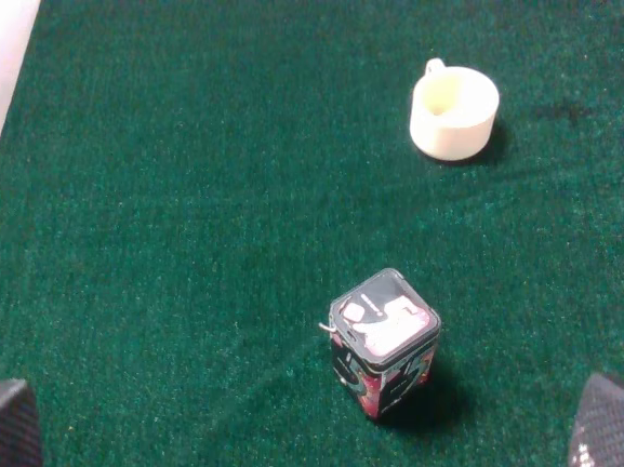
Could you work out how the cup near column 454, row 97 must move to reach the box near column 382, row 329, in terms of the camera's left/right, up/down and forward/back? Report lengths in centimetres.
left: 7.7 / down: 14.8 / back: 16.0
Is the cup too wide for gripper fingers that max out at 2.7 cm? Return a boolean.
True
